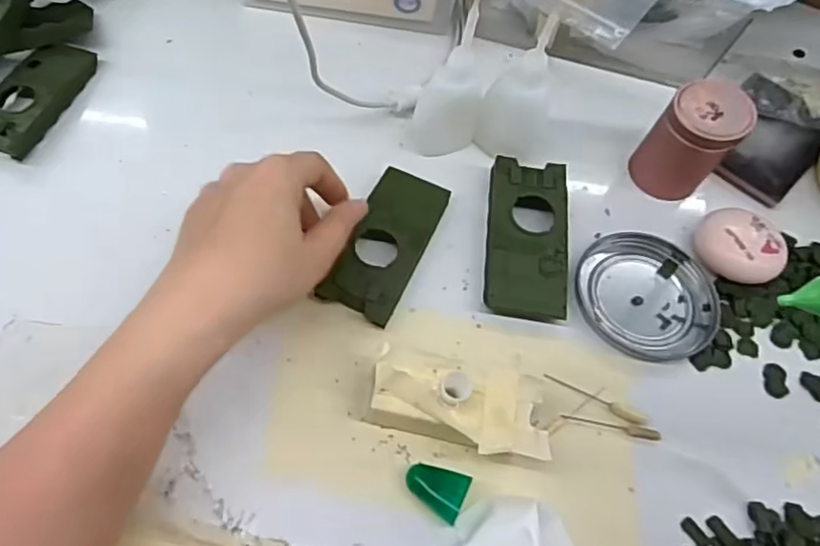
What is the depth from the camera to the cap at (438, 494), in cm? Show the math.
Opposite edges: (405, 474), (466, 497)
True size across the view: about 3.3 cm
Size in the image = sqrt((466 - 405)^2 + (497 - 474)^2) = 65 px
Focal length: about 610 px
Distance = focal length * true size / size in the image = 610 * 3.3 / 65 = 31.0 cm
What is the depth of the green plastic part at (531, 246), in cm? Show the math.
Opposite edges: (525, 165), (525, 320)
True size across the view: about 9.6 cm
Size in the image = 320 - 165 = 155 px
Distance = focal length * true size / size in the image = 610 * 9.6 / 155 = 37.8 cm
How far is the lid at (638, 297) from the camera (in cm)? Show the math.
Opposite edges: (576, 298), (719, 298)
True size across the view: about 8.6 cm
Size in the image = 719 - 576 = 143 px
Distance = focal length * true size / size in the image = 610 * 8.6 / 143 = 36.7 cm
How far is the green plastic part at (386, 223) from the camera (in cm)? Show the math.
Opposite edges: (417, 177), (350, 309)
True size across the view: about 9.1 cm
Size in the image = sqrt((417 - 350)^2 + (309 - 177)^2) = 148 px
Distance = focal length * true size / size in the image = 610 * 9.1 / 148 = 37.5 cm
